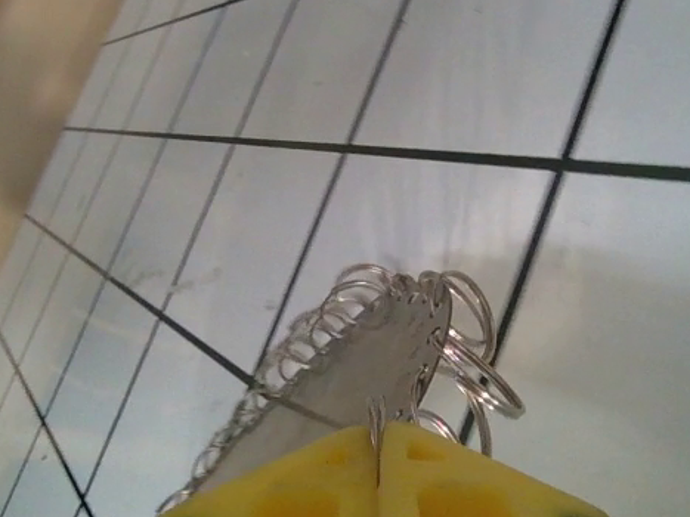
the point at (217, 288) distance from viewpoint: 27.4 centimetres
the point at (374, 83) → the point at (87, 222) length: 30.4 centimetres
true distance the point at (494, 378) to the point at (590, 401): 2.4 centimetres
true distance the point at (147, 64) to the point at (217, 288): 29.4 centimetres
